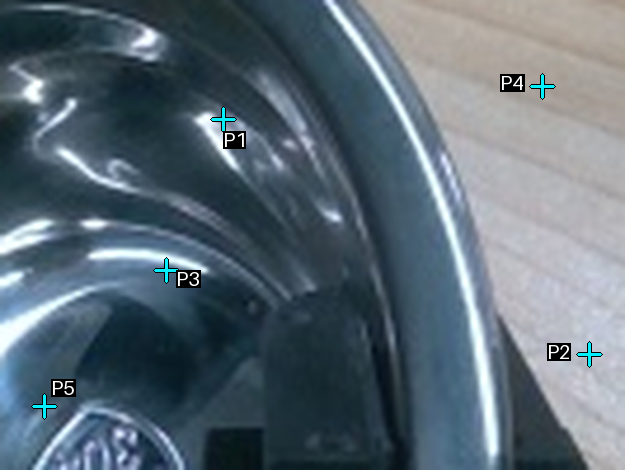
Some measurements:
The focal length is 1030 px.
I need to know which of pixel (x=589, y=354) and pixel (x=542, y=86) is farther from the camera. pixel (x=542, y=86)
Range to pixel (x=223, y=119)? 14.7 cm
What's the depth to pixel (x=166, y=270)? 16.6 cm
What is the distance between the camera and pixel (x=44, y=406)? 17.1 cm
